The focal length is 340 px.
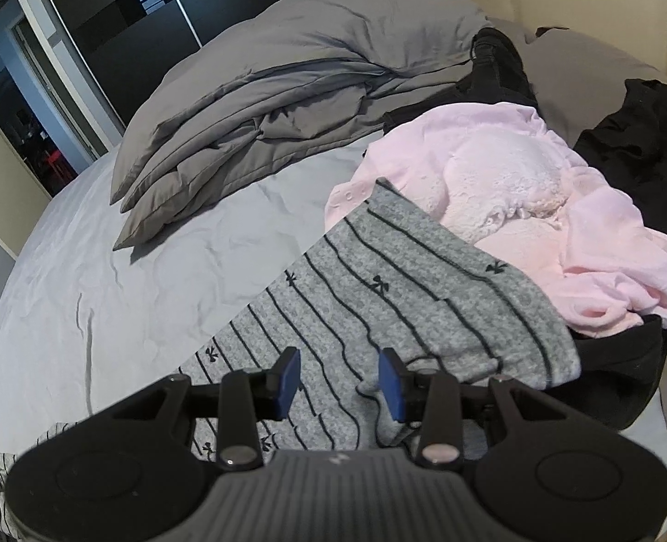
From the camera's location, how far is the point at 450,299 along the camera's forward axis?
19.5cm

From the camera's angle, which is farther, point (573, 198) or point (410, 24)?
point (410, 24)

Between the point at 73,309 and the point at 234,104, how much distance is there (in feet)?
1.717

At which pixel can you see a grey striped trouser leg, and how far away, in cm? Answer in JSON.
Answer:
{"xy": [415, 286], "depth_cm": 24.7}

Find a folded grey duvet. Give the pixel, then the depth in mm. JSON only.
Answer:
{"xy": [278, 102], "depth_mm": 570}

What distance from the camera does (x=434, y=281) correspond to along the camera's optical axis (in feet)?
0.765

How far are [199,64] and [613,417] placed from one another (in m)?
0.862

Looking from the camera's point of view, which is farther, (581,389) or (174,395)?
(581,389)

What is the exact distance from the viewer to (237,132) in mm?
569

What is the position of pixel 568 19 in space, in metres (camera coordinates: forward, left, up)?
(0.470, -0.523, 0.569)

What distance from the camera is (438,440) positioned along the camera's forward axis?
60 mm

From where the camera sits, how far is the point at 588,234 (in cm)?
20.7

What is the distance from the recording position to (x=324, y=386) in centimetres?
26.1

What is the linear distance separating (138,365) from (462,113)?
0.536m

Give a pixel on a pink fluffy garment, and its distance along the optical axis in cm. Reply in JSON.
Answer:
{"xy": [507, 194], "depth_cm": 27.2}

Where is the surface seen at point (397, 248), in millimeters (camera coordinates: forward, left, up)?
(269, -50, 18)

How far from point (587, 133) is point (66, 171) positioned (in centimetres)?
425.5

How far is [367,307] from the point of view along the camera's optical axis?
0.278 metres

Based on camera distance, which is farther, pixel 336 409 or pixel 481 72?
pixel 481 72

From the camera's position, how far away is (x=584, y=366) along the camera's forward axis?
0.153 metres
